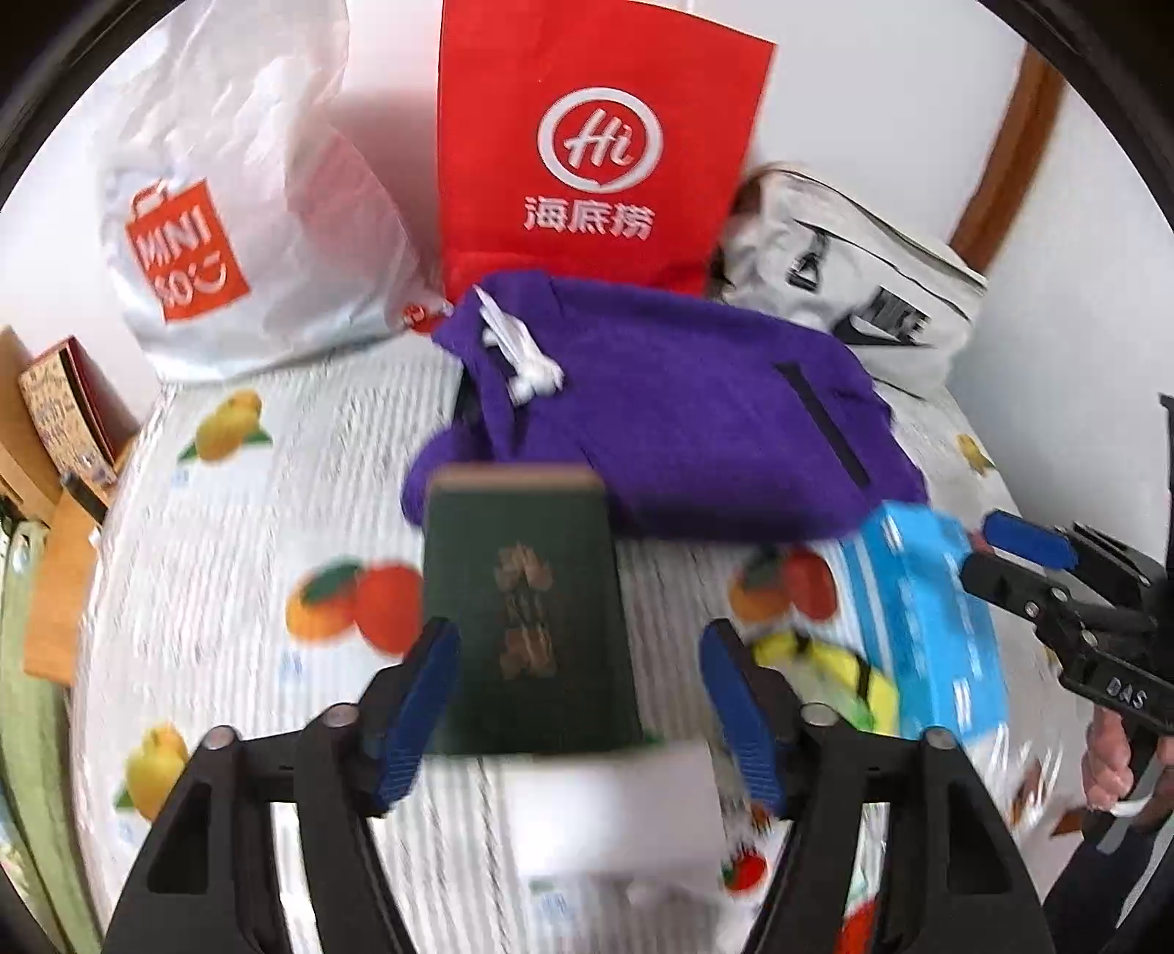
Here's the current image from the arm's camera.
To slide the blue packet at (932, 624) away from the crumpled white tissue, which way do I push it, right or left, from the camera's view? right
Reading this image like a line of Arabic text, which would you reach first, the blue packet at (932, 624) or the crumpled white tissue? the blue packet
